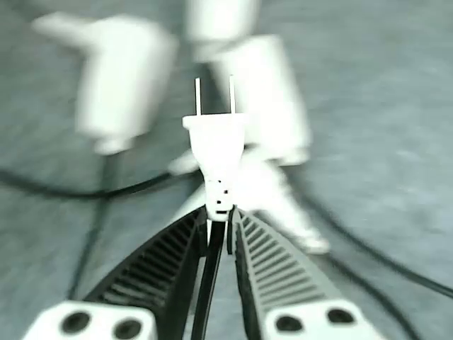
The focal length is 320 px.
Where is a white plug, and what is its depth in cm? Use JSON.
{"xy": [131, 52], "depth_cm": 13.0}
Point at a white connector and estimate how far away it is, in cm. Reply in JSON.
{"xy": [217, 134], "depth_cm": 11.4}
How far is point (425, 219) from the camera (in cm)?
15.2
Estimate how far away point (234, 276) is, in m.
0.170
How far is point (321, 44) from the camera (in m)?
0.147
